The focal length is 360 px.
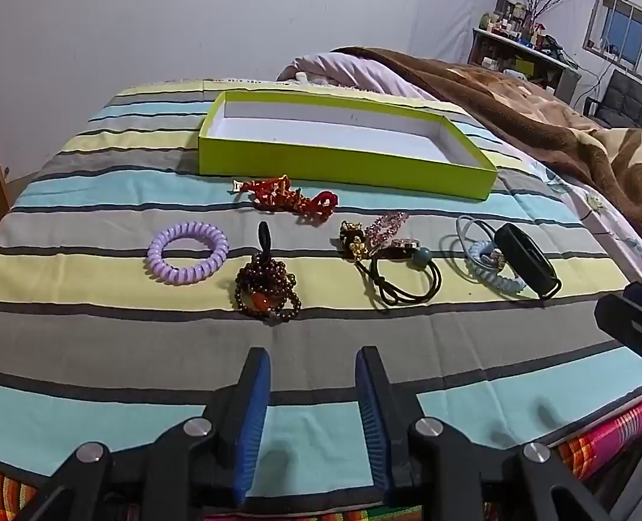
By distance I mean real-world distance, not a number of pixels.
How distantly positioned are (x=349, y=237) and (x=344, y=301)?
2.07 inches

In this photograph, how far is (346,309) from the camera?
20.8 cm

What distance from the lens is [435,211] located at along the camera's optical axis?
30.5 cm

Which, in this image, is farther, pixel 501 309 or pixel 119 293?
pixel 501 309

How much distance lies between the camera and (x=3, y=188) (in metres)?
0.73

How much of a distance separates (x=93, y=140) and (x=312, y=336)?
12.86 inches

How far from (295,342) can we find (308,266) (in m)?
0.06

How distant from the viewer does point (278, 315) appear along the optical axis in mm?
194

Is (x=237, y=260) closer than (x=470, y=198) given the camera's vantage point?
Yes

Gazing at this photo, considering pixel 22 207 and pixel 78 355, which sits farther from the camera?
pixel 22 207

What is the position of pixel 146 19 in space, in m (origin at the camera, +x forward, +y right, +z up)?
(0.979, -0.614, 0.867)

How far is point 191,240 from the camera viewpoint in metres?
0.23

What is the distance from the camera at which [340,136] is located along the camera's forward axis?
391mm

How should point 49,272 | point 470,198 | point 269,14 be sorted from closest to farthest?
point 49,272
point 470,198
point 269,14

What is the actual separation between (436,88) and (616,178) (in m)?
0.48

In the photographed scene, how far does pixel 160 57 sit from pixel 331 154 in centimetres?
121.8

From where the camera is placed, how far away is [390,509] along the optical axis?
0.403 ft

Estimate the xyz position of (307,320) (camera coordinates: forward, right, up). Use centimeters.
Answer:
(19.7, -0.7, -3.3)

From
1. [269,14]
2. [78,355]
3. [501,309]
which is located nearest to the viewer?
[78,355]

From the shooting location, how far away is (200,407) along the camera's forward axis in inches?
5.78

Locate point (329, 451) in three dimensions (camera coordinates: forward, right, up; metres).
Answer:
(0.142, 0.004, -0.082)

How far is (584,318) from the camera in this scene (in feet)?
0.75

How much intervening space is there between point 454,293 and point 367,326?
0.233 ft
